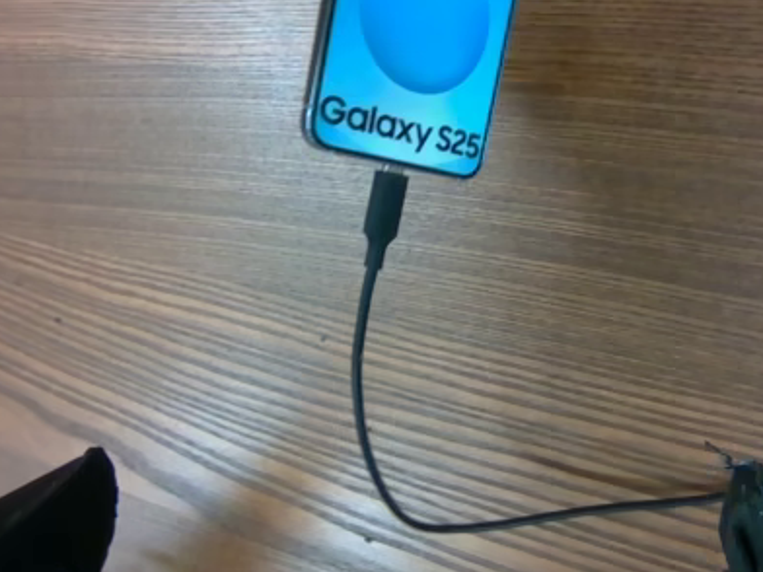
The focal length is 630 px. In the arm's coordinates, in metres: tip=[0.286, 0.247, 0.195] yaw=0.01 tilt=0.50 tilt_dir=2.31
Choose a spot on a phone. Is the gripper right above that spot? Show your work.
Phone: pixel (415, 28)
Going straight down, the gripper lands at: (580, 309)
Error right in the picture: about -0.042 m
Error up in the picture: about 0.102 m
Picture right, in the arm's axes = (cos(yaw), sin(yaw)) = (cos(0.01), sin(0.01)) = (1.000, 0.010)
Picture up, in the arm's axes = (-sin(yaw), cos(yaw)) = (-0.010, 1.000)
Move = error right * picture right + error up * picture up = -0.042 * (1.000, 0.010) + 0.102 * (-0.010, 1.000) = (-0.043, 0.102) m
Goal = tip + move = (0.286, 0.247) + (-0.043, 0.102) = (0.243, 0.349) m
Length of the move = sqrt((-0.043)^2 + 0.102^2) = 0.111 m
Lined up (within 0.02 m)? 0.111 >= 0.02, so no
